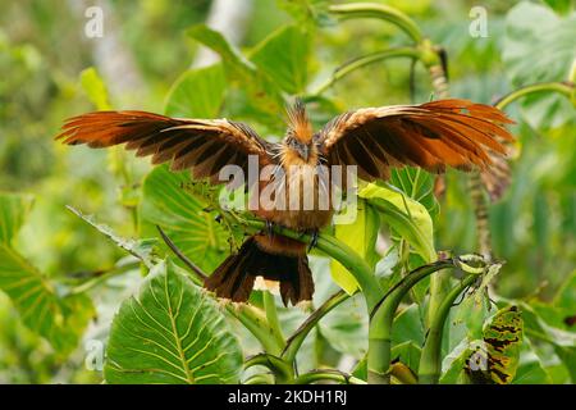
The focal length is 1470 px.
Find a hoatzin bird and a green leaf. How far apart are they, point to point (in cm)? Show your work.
Hoatzin bird: at (298, 160), depth ~ 281.2 cm
Green leaf: at (170, 336), depth ~ 267.0 cm
Offset across the image ~ 39.8 cm
Depth offset = 281.2 - 267.0 = 14.2 cm
Straight-line distance = sqrt(offset across the image**2 + depth offset**2) = sqrt(39.8**2 + 14.2**2) = 42.3 cm
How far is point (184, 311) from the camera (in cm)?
262.3
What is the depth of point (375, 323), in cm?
260.1
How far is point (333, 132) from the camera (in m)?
2.75
